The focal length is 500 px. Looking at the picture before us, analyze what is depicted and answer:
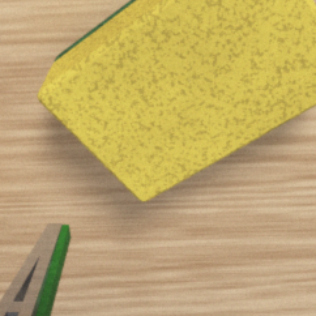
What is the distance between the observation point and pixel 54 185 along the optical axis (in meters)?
0.249

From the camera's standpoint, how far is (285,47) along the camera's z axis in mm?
165

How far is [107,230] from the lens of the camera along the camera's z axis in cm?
26.5

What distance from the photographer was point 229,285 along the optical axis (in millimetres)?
286

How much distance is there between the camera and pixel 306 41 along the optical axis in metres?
0.163
